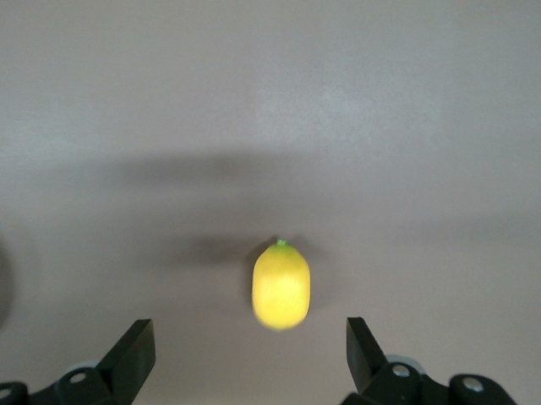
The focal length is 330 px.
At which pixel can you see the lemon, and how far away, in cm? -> 280,286, 31 cm
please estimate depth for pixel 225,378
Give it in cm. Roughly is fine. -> About 39 cm
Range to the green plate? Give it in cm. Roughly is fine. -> No green plate in view, so I can't say.
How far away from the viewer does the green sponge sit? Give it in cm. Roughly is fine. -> I can't spot any green sponge.
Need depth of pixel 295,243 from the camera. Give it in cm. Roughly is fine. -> About 36 cm
